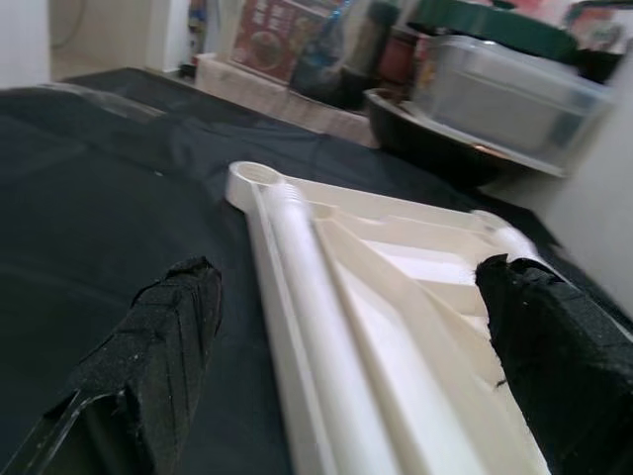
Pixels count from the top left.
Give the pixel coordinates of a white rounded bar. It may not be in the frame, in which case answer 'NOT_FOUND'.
(317,297)
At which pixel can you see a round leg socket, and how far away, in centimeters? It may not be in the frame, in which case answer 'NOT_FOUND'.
(255,175), 43 cm
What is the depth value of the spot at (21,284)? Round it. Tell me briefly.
Somewhere near 26 cm.
